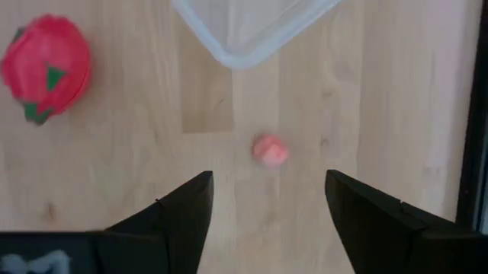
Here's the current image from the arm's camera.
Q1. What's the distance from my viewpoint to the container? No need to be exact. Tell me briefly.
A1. Maybe 23 centimetres.

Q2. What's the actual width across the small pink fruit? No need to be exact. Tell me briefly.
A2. Around 3 centimetres across.

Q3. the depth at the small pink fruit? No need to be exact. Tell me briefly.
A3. Approximately 23 centimetres.

